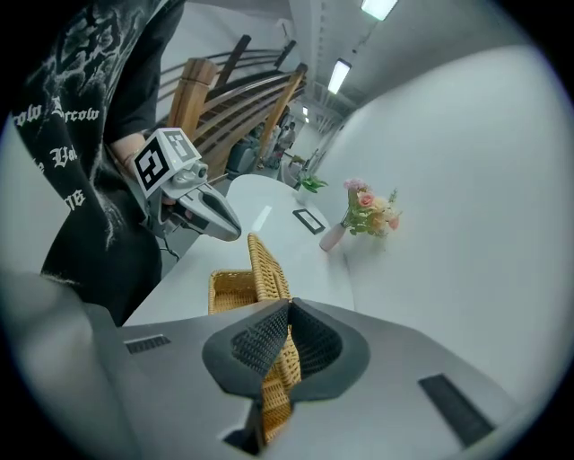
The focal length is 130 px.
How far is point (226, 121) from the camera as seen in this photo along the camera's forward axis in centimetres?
120.4

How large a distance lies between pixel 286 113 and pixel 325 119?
1.30 metres

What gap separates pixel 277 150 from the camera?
408.5 cm

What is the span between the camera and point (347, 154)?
4.527 ft

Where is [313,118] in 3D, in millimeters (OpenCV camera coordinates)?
(757, -3765, 3703)

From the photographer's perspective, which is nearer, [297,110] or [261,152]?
[261,152]

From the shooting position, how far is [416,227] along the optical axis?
333 mm

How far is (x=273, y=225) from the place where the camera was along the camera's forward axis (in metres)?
0.53

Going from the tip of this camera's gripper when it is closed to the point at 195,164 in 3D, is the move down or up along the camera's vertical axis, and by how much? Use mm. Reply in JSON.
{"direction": "up", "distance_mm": 158}

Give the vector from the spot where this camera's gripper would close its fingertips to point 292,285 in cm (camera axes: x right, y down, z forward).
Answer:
(1.3, 9.9, 26.7)

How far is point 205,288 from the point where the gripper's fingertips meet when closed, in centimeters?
23.9

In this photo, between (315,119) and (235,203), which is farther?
(315,119)

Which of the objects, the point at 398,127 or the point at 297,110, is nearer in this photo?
the point at 398,127

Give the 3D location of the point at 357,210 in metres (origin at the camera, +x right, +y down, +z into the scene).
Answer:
(0.212, -0.067, 0.403)

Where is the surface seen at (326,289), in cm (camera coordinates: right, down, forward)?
(11.6, 18.9, 41.8)

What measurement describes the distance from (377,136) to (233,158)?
6.815 ft

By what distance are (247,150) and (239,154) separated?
0.15m

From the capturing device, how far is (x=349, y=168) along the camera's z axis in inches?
43.89

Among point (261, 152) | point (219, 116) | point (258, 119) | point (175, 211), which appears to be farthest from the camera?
point (261, 152)

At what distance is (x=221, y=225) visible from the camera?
192 millimetres

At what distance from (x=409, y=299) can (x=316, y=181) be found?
688 millimetres

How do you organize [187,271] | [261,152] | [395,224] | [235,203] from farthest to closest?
[261,152], [235,203], [395,224], [187,271]

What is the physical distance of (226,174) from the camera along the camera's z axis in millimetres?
2082

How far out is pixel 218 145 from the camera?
145.2 cm

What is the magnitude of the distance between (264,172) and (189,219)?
367.1cm

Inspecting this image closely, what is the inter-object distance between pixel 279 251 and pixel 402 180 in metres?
0.59

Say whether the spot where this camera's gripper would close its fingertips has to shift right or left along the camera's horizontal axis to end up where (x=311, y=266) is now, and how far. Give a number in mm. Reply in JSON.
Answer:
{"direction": "right", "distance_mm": 81}
